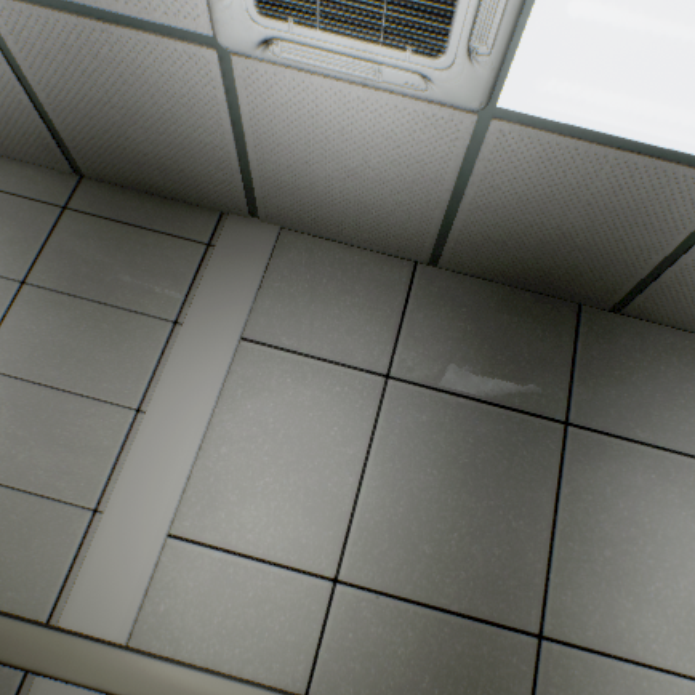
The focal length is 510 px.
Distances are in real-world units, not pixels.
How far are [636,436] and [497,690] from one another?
1379 mm

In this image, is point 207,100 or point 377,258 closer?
point 207,100

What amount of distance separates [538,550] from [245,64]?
2.36 metres

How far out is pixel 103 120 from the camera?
254 cm

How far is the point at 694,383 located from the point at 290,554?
7.32 feet

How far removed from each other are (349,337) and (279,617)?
1365 millimetres

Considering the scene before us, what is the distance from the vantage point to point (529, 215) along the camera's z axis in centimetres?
234

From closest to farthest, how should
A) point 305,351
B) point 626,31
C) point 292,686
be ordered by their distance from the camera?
1. point 626,31
2. point 292,686
3. point 305,351

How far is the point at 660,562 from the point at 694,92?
1.90m

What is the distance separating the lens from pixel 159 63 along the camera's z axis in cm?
217

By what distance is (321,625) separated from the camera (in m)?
2.07

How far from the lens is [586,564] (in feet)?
7.30

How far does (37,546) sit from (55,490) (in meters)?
0.24

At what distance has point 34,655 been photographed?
1.93 meters

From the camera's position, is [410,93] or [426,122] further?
[426,122]

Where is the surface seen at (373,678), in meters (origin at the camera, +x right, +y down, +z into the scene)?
(0.11, 1.38, 1.99)

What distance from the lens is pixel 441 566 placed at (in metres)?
2.20

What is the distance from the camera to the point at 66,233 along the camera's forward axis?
2.84 meters

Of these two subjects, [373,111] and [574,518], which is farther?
[574,518]

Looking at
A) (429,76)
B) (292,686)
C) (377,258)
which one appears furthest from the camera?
(377,258)

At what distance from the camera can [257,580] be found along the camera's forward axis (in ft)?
7.01

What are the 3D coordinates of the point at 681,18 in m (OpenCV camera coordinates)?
(0.95, -0.92, 1.55)

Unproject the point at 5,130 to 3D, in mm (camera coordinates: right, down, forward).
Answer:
(-1755, -1094, 2800)
